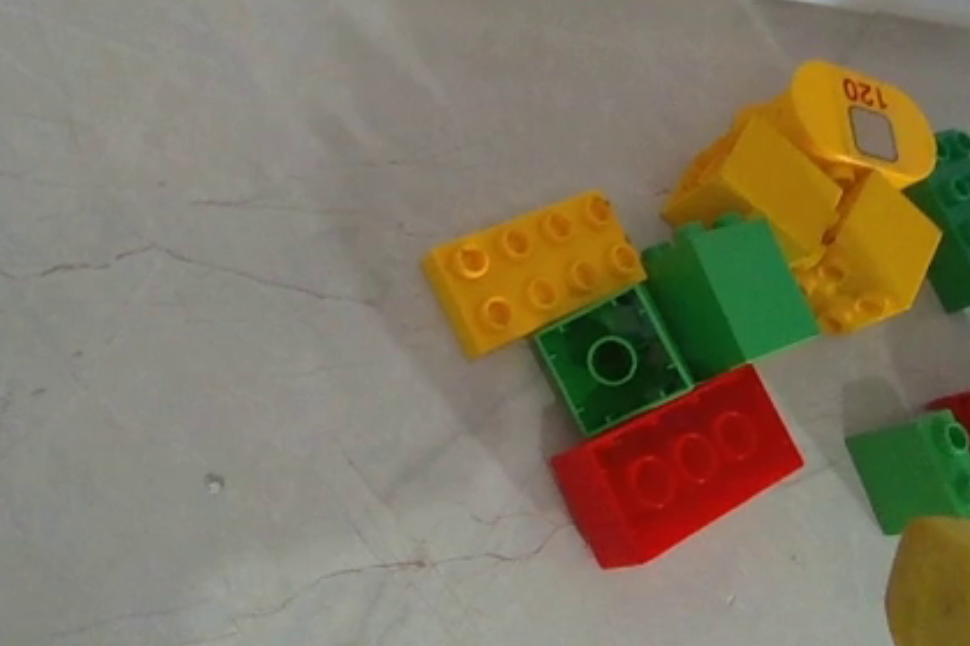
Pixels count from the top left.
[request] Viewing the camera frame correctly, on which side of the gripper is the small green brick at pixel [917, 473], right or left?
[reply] Right.
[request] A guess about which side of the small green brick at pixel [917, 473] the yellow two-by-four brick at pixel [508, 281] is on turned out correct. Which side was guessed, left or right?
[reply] Left.
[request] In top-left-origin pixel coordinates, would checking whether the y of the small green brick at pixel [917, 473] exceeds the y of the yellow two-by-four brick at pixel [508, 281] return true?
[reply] Yes.
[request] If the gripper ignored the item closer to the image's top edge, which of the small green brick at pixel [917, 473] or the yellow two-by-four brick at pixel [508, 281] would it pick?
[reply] The small green brick.
